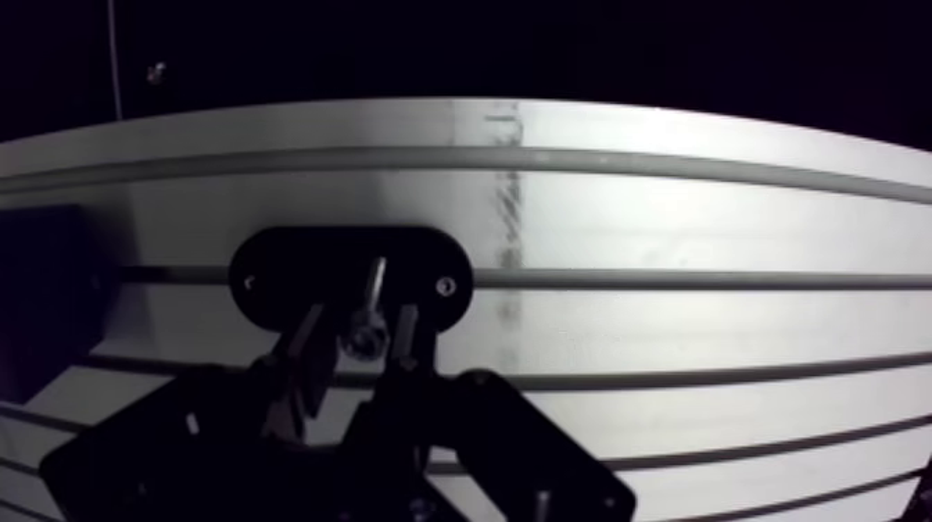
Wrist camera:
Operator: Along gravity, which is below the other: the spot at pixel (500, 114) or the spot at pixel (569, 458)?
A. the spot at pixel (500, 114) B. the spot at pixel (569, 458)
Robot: A
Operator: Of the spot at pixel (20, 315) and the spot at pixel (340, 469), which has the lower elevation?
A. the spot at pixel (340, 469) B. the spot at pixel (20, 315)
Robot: B
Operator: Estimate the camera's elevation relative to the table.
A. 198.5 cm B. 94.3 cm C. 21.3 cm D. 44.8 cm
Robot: C
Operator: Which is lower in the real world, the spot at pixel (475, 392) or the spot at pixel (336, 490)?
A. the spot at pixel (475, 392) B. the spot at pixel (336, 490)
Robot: A
